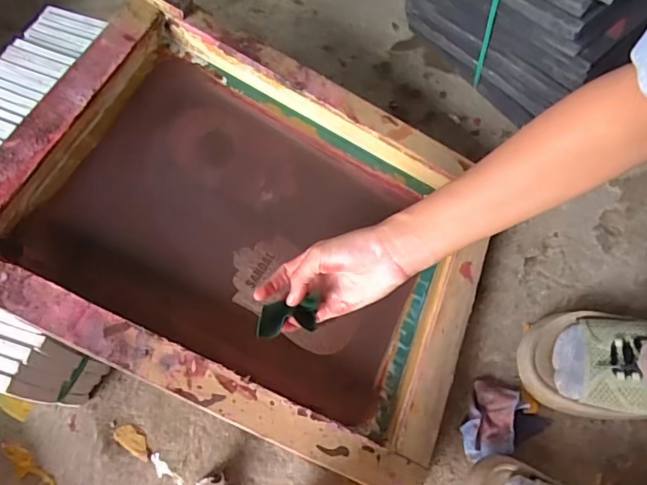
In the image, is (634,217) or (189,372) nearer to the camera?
(189,372)

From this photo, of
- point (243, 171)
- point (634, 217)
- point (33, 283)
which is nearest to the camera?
point (33, 283)

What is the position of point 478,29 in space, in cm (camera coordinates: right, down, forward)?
(20.2, -27.9, 64.3)

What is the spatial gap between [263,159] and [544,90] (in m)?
0.37

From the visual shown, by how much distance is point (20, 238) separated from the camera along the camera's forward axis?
1.444 ft

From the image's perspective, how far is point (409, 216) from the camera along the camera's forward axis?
39.1 centimetres

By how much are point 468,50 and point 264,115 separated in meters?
0.32

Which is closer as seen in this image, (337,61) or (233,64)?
(233,64)

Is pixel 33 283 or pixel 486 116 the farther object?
pixel 486 116

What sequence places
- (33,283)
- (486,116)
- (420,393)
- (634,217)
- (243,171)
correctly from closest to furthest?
(33,283) → (420,393) → (243,171) → (634,217) → (486,116)

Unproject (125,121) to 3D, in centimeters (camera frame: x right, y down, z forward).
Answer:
(-20.4, -12.5, 49.6)

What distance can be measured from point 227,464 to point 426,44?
631 millimetres

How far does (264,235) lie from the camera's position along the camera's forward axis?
537mm

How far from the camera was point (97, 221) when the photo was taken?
0.48m

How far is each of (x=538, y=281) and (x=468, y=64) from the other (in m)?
0.32

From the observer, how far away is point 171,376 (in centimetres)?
41.0

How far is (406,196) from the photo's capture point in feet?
1.94

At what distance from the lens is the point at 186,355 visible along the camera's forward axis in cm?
41.8

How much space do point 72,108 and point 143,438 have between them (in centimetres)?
34.0

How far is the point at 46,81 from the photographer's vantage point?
562 mm

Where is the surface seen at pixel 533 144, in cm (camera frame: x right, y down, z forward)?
(14.7, -6.9, 35.0)

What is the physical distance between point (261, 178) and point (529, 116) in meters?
0.38

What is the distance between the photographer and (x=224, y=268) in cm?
50.5
